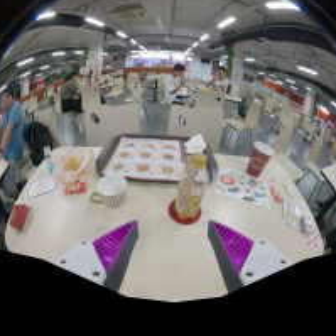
What's the range from the camera to the surface at (x=129, y=271), in millimetres? About 245 mm.
distance from the flat patterned tray near (x=149, y=157) to the red coaster near (x=186, y=220), in millimetres? About 282 mm.
Check: the flat patterned tray near (x=149, y=157) nearer than 260 mm to camera? No.
Identify whichever of the surface at (x=161, y=245) and the surface at (x=213, y=92) lies farther from the camera. The surface at (x=213, y=92).
